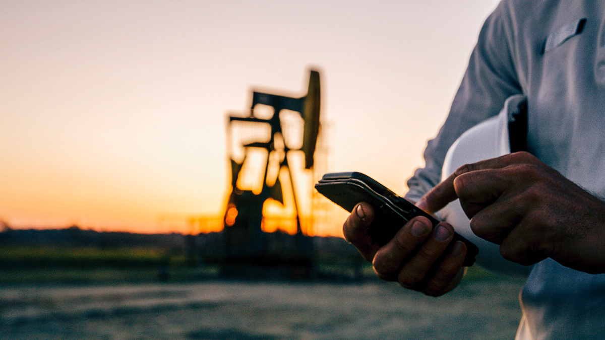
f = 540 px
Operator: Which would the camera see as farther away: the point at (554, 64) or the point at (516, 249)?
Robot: the point at (554, 64)
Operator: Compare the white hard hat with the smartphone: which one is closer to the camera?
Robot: the smartphone
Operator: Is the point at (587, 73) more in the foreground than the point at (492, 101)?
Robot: yes
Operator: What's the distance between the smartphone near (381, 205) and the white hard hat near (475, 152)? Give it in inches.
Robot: 5.7 inches
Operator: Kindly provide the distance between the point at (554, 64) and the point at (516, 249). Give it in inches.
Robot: 9.0 inches
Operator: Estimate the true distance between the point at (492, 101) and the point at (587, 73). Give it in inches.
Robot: 7.3 inches
